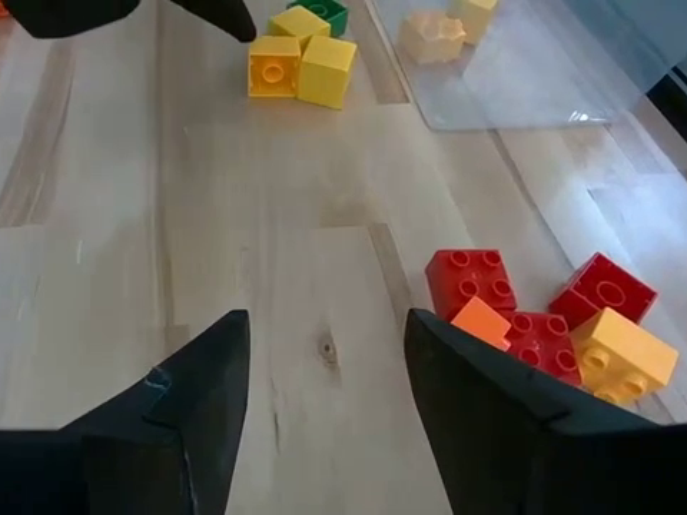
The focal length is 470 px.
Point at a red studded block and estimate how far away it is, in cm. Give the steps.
Location: (465, 272)
Endpoints: (429, 288), (507, 275)
Size in the image = √((507 - 429)² + (288 - 275)²) = 79 px
Physical size ≈ 3.6 cm
Distance from the camera = focal length · physical size / size in the image = 470 · 3.6 / 79 = 21.4 cm
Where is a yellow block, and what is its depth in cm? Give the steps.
Location: (329, 52)
Endpoints: (300, 64), (350, 77)
Size in the image = √((350 - 300)² + (77 - 64)²) = 52 px
Physical size ≈ 3.2 cm
Distance from the camera = focal length · physical size / size in the image = 470 · 3.2 / 52 = 28.9 cm
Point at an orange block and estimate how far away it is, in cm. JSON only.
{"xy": [478, 321], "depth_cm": 19.1}
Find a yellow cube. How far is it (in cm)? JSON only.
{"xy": [298, 22], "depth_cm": 30.2}
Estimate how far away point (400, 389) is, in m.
0.20
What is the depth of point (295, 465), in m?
0.18
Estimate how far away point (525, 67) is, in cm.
34.8
